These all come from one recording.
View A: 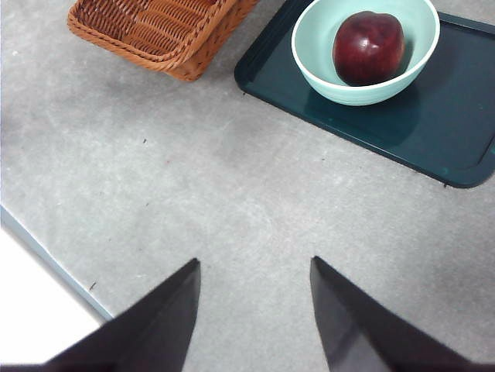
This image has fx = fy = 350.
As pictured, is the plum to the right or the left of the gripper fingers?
right

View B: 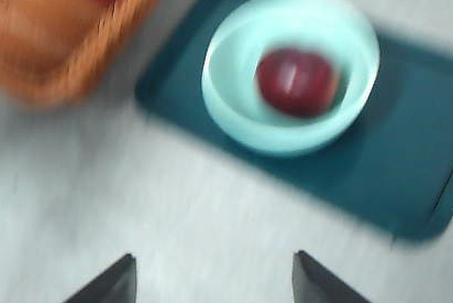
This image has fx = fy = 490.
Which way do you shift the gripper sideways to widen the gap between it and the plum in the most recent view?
left

